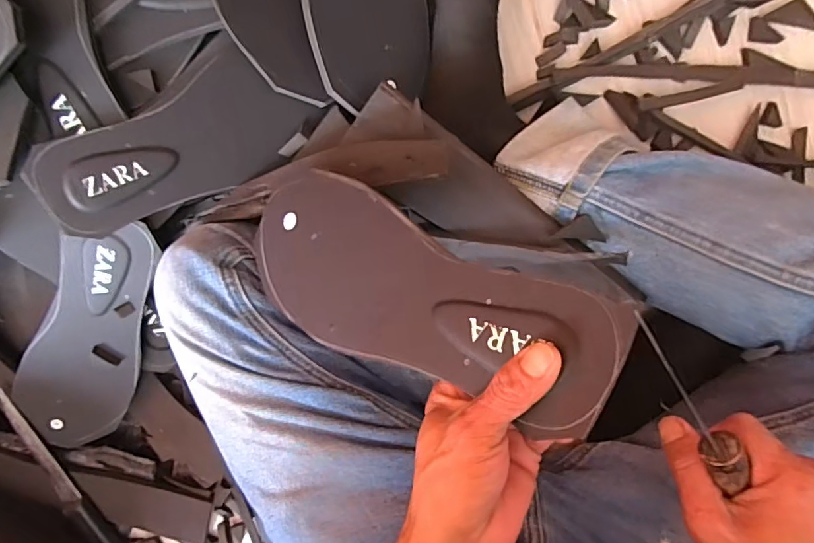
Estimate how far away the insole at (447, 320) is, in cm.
29.6
